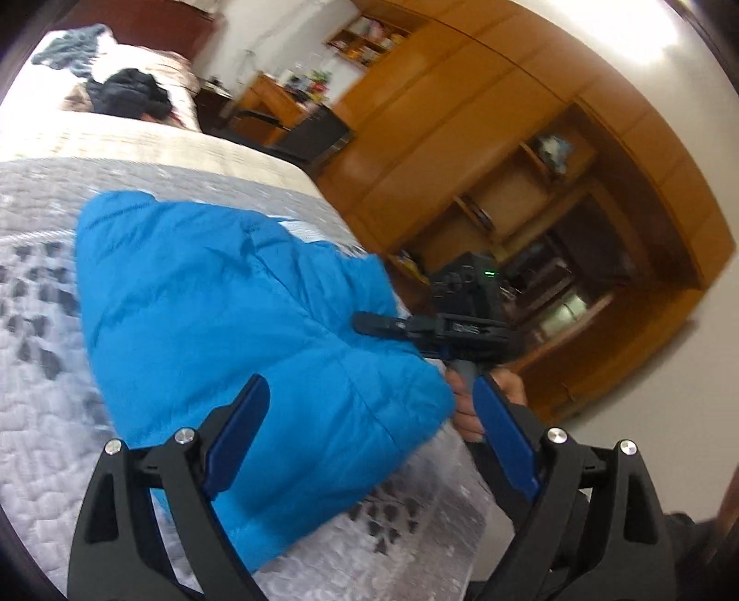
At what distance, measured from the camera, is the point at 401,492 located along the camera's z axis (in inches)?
12.92

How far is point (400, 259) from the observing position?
5.472 ft

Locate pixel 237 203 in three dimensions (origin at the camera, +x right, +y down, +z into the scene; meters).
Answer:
(-0.238, -0.177, 0.440)

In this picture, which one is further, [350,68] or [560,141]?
[350,68]

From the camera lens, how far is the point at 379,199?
157.8 centimetres

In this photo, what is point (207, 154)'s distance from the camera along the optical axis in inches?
17.81

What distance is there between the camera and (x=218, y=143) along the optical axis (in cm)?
50.6

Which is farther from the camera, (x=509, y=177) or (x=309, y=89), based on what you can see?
(x=309, y=89)

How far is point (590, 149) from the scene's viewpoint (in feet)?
3.878

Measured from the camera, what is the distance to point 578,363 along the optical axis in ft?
4.778

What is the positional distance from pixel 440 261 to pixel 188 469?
5.928 ft

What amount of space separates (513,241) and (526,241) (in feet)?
0.353

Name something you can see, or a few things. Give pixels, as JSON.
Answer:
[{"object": "jacket", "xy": [222, 315]}, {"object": "grey quilted bed", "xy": [41, 369]}]

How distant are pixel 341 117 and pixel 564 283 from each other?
3356 millimetres

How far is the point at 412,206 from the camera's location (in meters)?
1.502

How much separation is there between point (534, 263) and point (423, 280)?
8.015 feet

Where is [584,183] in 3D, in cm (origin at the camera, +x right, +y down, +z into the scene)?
(150.8, -85.2, 145.3)
